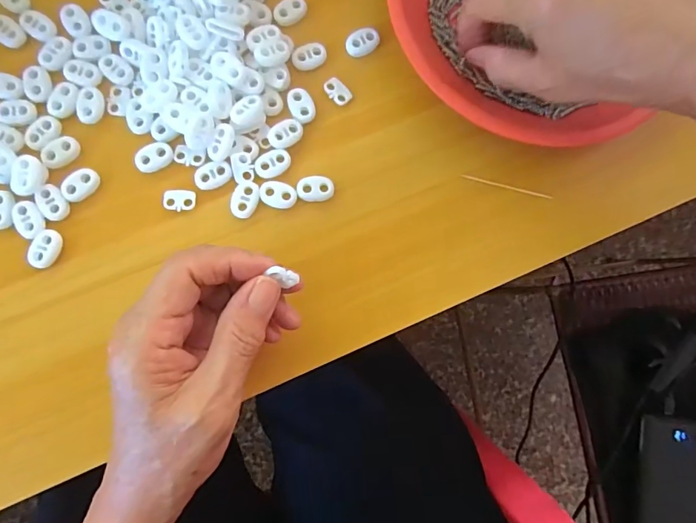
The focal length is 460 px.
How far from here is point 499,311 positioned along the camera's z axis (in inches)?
33.01

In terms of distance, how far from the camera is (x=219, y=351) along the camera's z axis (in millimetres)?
210

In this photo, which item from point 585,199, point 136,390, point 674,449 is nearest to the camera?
point 136,390

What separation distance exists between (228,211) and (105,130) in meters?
0.09

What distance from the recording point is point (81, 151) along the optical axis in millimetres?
269

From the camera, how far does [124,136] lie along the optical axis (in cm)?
27.2

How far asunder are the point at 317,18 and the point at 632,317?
402 millimetres

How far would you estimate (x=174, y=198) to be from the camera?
271 mm

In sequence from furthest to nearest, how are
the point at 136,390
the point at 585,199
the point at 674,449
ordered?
1. the point at 674,449
2. the point at 585,199
3. the point at 136,390

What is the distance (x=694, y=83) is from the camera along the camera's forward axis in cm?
20.6

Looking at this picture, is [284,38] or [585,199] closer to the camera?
[284,38]

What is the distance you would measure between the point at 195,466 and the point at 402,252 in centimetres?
15.9

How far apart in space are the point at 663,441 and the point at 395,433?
276mm

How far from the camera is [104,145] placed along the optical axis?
0.890ft

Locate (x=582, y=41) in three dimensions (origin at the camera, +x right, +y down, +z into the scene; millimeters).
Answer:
(109, -103, 217)

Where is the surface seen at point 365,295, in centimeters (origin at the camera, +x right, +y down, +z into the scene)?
(1.0, 2.1, 28.2)

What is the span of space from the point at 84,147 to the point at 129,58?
0.06m

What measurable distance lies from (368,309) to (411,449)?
0.19 meters

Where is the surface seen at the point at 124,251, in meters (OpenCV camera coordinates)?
(-0.133, -0.006, 0.268)

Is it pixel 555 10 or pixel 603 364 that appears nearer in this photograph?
pixel 555 10

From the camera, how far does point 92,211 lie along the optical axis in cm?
26.7

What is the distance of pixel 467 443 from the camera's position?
43.6 centimetres
